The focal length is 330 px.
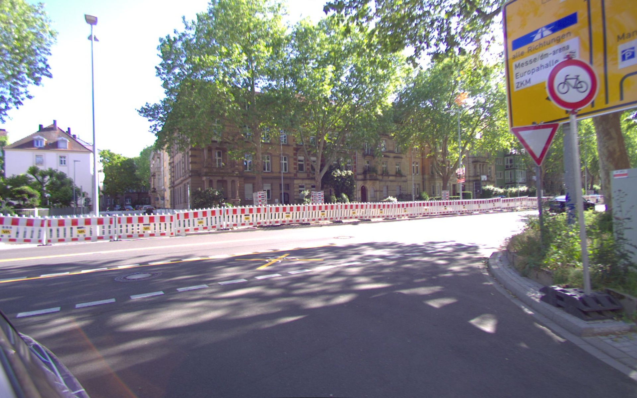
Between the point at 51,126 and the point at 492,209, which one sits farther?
the point at 51,126

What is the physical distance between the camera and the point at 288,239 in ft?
41.2

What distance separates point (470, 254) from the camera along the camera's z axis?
27.6 ft

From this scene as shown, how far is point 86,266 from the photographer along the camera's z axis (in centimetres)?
792

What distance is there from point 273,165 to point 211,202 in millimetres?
11168

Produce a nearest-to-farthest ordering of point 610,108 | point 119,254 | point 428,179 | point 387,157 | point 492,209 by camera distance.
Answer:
1. point 610,108
2. point 119,254
3. point 492,209
4. point 387,157
5. point 428,179

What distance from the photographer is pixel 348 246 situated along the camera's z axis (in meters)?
10.4

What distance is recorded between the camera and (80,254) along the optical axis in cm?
1000

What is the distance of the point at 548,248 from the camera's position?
559 centimetres

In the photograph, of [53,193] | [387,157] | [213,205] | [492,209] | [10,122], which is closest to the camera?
[10,122]

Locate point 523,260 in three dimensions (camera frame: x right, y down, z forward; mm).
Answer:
(4677, 1365, 7367)

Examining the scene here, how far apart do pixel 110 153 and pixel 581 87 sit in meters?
78.4

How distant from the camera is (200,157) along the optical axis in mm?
36990

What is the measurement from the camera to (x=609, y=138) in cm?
903

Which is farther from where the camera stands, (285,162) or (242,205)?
(285,162)

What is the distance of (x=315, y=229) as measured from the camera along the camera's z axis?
17066 millimetres

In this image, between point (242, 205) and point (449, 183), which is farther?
point (449, 183)

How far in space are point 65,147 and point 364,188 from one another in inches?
2096

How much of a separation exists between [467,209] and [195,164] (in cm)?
2776

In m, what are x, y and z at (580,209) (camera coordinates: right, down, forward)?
(4.60, 0.19, 5.71)

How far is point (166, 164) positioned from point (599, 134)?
62.5 m

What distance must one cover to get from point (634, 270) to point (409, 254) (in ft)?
15.6

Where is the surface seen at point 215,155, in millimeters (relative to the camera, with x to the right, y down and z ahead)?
(-11295, -4760, 38216)
